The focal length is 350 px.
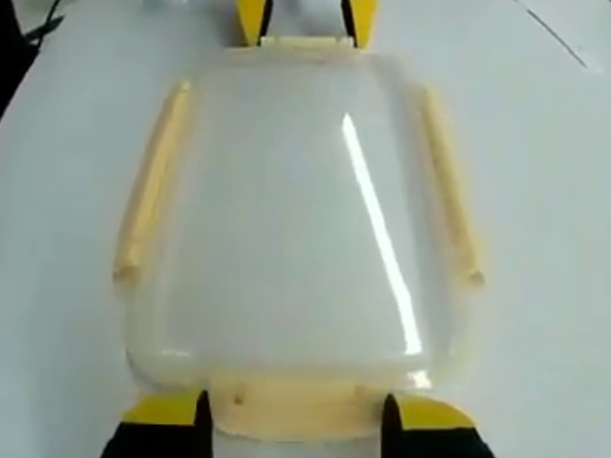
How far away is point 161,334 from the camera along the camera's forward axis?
134 millimetres

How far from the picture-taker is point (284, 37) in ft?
0.724

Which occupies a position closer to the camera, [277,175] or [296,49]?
[277,175]

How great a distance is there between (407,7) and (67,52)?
329mm

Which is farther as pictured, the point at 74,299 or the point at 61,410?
the point at 74,299

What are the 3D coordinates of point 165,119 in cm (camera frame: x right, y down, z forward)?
(-8.1, -6.4, 18.9)

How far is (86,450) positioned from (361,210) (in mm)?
167

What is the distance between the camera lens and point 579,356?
0.419 feet

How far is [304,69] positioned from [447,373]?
194mm

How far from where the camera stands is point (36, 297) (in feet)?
0.457

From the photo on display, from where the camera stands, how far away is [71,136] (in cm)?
19.3

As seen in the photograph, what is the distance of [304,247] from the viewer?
0.507 ft

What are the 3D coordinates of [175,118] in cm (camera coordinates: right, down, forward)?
(-7.5, -6.5, 18.8)

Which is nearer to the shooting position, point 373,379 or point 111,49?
point 373,379

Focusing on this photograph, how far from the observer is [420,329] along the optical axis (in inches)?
5.39

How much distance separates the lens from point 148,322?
13.7cm

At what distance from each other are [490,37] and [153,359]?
361mm

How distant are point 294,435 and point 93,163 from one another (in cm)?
18.1

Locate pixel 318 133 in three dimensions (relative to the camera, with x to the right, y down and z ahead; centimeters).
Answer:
(0.7, -5.2, 18.9)

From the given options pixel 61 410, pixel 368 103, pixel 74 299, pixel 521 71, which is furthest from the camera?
pixel 521 71

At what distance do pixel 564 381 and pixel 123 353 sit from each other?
202 millimetres

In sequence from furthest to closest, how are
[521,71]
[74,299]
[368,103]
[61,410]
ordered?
[521,71] → [368,103] → [74,299] → [61,410]

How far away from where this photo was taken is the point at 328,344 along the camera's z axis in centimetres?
13.4
